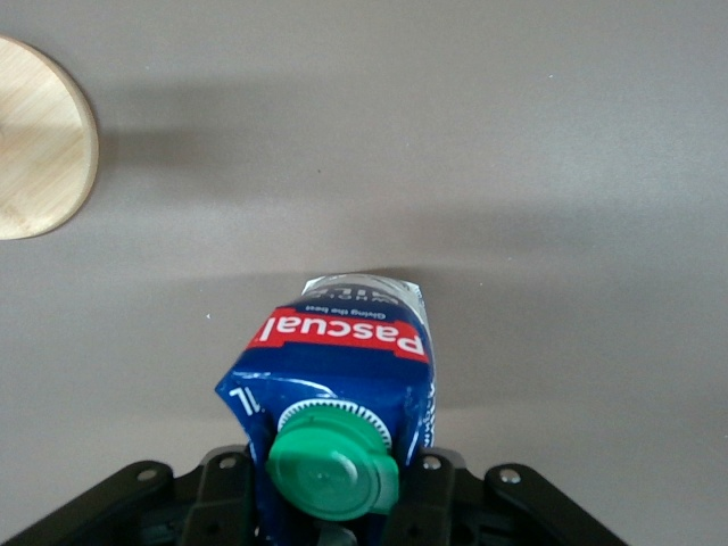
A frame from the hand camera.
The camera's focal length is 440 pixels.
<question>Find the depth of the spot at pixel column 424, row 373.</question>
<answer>0.123 m</answer>
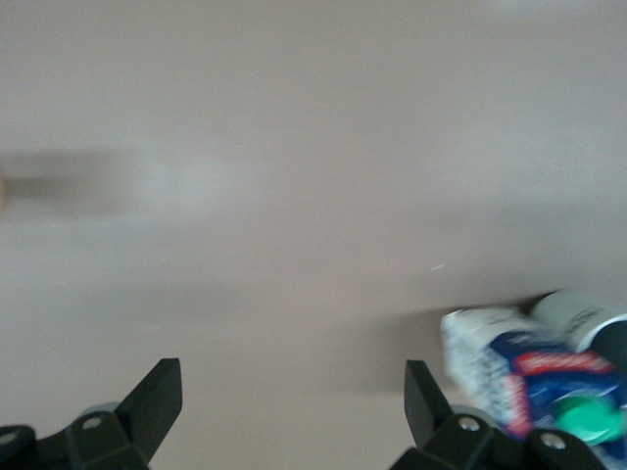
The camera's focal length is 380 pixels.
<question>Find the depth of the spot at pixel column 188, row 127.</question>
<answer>0.422 m</answer>
